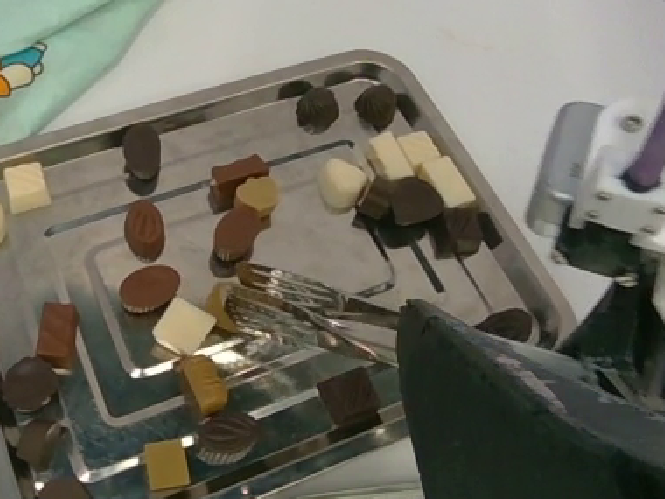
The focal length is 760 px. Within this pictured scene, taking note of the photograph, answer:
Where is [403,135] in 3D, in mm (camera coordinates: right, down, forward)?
(46, -79, 540)

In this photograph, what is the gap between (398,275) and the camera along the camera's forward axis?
48.5 centimetres

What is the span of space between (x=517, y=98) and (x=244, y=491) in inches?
13.69

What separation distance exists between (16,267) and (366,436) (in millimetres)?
224

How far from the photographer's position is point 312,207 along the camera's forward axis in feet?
1.624

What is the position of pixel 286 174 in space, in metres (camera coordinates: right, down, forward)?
(-0.032, -0.050, 0.504)

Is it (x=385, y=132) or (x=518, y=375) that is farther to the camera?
(x=385, y=132)

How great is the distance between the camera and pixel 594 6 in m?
0.645

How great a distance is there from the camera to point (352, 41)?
1.886ft

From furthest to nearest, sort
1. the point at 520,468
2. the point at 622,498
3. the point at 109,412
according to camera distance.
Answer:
the point at 109,412 > the point at 520,468 > the point at 622,498

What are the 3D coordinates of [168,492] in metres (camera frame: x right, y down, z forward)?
(-0.086, 0.127, 0.389)

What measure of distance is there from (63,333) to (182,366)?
6.9 cm

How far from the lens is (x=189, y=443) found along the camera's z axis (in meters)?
0.405

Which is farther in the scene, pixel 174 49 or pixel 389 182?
pixel 174 49

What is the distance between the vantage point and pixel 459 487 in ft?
0.399

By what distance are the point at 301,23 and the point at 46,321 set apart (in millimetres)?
303

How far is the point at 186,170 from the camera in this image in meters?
0.487

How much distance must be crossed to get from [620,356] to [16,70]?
1.253 feet

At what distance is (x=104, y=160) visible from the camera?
18.75 inches

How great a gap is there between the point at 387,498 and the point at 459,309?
126 mm

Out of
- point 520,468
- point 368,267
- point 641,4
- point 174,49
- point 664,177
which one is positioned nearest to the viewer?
point 520,468

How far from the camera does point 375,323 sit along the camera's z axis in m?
0.467

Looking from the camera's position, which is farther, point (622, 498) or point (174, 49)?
point (174, 49)
